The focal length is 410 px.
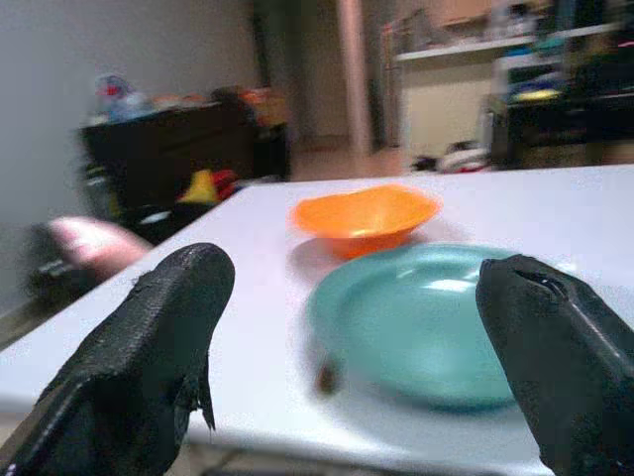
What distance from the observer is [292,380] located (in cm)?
30.0

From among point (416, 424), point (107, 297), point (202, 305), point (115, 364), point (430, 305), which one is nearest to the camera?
point (115, 364)

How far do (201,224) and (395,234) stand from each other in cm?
44.2

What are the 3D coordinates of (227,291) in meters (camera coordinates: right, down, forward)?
(-0.023, 0.013, 0.098)

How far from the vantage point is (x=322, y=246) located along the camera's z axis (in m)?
0.522

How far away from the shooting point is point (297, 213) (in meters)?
0.512

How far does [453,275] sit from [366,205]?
203mm

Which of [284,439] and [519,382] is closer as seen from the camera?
[519,382]

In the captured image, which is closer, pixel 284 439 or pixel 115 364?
pixel 115 364

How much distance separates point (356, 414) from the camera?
0.863 feet

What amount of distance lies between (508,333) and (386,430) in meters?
0.192

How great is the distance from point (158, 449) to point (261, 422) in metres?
0.225

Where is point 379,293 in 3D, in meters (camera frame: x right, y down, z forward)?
(0.056, 0.052, 0.379)

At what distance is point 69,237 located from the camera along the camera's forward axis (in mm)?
899

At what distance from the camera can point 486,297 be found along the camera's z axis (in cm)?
9.4

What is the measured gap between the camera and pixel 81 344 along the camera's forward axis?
6.4cm

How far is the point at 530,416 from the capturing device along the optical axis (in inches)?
3.07

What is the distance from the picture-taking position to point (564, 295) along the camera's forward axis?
7.1 cm

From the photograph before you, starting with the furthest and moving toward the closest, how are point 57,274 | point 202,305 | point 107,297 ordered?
1. point 57,274
2. point 107,297
3. point 202,305

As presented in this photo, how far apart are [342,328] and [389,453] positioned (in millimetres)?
107

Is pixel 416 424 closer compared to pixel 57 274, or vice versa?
pixel 416 424

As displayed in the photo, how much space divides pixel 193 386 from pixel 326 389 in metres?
0.228

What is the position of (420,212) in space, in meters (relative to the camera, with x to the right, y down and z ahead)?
(0.124, -0.030, 0.498)
